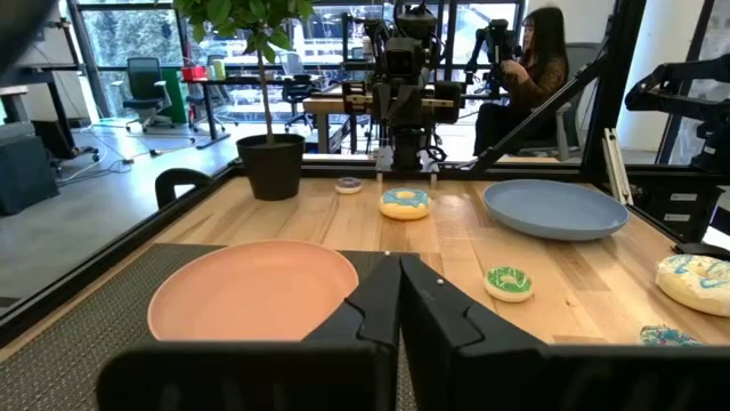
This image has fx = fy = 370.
the mint-iced donut at (x=404, y=201)_width (cm) = 7.3
the mint-iced donut at (x=404, y=201) or the pink plate at (x=257, y=291) in front = pink plate
